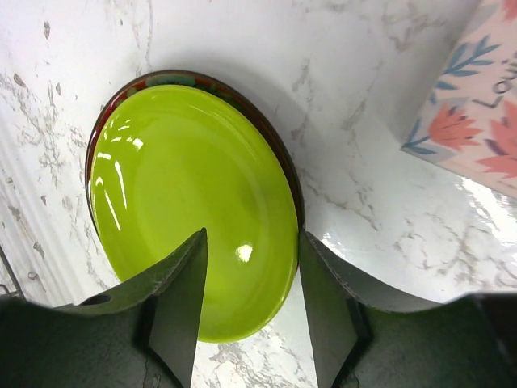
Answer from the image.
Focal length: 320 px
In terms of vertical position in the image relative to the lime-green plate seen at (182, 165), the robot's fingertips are further down.
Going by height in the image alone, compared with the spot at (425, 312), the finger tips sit higher.
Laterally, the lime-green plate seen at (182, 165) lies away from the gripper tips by 43 mm to the left.
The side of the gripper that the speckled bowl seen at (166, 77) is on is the left.
